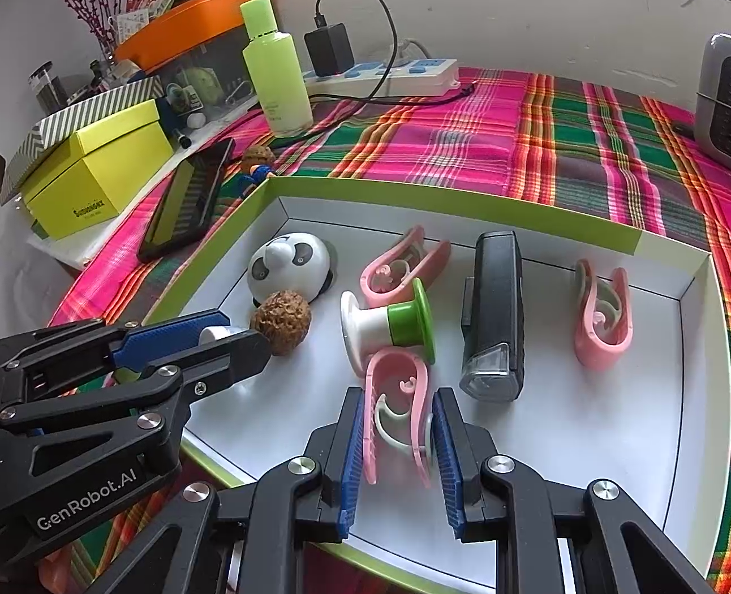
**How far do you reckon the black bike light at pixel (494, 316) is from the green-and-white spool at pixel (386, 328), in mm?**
Approx. 38 millimetres.

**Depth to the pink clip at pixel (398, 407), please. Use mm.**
Approx. 121 millimetres.

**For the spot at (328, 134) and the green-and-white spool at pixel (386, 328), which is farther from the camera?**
The spot at (328, 134).

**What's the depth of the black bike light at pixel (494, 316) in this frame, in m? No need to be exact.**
Approx. 0.11 metres.

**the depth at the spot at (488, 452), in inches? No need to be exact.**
Approx. 3 inches.

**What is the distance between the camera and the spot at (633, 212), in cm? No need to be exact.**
Approx. 16 centimetres.

